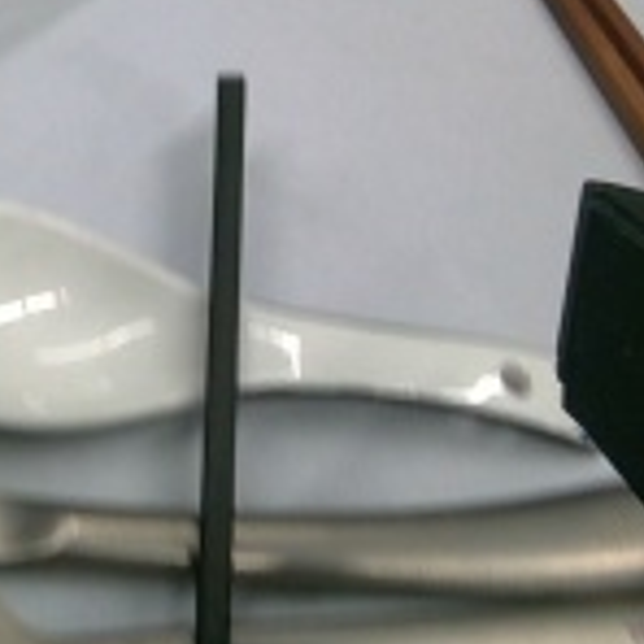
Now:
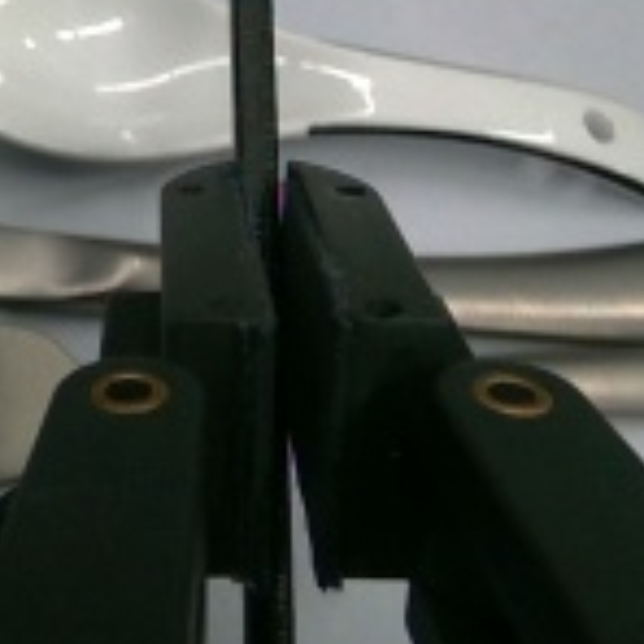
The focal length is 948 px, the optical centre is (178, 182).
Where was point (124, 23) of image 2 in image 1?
[71, 296]
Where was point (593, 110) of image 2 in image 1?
[512, 363]
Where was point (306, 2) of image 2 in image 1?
[252, 259]
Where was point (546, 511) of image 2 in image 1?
on the gripper
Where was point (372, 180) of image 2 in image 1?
[307, 433]
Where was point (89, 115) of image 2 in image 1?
[38, 382]
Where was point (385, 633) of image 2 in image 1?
out of view
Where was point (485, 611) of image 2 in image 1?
on the gripper
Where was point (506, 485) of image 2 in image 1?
on the gripper
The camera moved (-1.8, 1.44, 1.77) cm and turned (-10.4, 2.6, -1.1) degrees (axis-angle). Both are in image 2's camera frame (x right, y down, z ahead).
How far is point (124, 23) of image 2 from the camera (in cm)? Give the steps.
Same point in image 1: (71, 296)
Lens distortion: small
Without the rotation = (71, 296) rotated by (10.4, -2.6, 1.1) degrees = (27, 121)
Parallax in y = 121 - 23 = 98 px
Pixels from centre = 121 - 182 = -61 px
Depth = (focal length * move down - pixels from centre * move ahead) / parallax = (948 * 1.44 - (-61) * 1.77) / 98 = (1365.12 - (-107.97)) / 98 = 1473.09 / 98 = 15.0 cm
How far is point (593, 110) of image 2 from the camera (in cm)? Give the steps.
Same point in image 1: (512, 363)
Lens distortion: small
Without the rotation = (512, 363) rotated by (10.4, -2.6, 1.1) degrees = (457, 193)
Parallax in x = 457 - 593 = -136 px
Pixels from centre = 457 - 178 = 279 px
Depth = (focal length * move right - pixels from centre * move ahead) / parallax = (948 * (-1.8) - 279 * 1.77) / (-136) = (-1706.4 - 493.83) / (-136) = -2200.23 / (-136) = 16.2 cm
